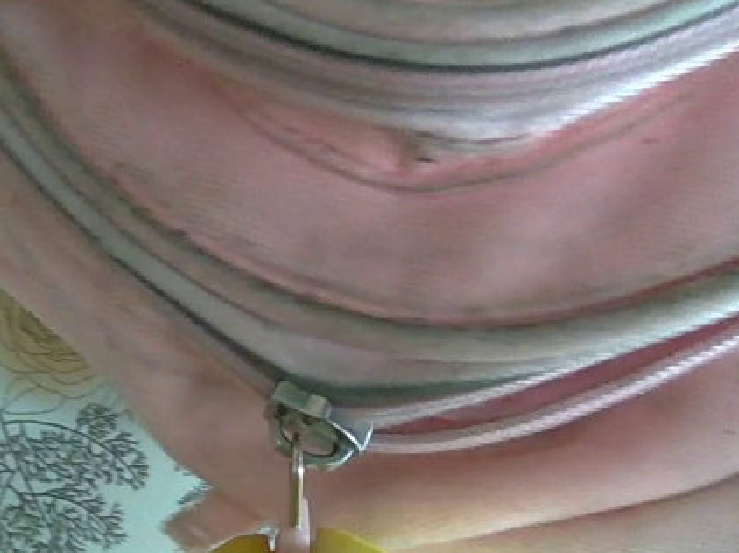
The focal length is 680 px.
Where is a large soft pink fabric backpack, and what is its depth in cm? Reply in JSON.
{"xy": [475, 177], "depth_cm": 11.7}
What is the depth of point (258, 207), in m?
0.12
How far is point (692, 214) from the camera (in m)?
0.12
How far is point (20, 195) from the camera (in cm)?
12.4
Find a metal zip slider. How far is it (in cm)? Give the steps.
Location: (307, 429)
Endpoints: (269, 407), (356, 456)
Apparent size = sqrt((356 - 269)^2 + (456 - 407)^2) = 100 px
True size ≈ 1.7 cm
Distance = focal length * true size / apparent size = 680 * 1.7 / 100 = 11.6 cm
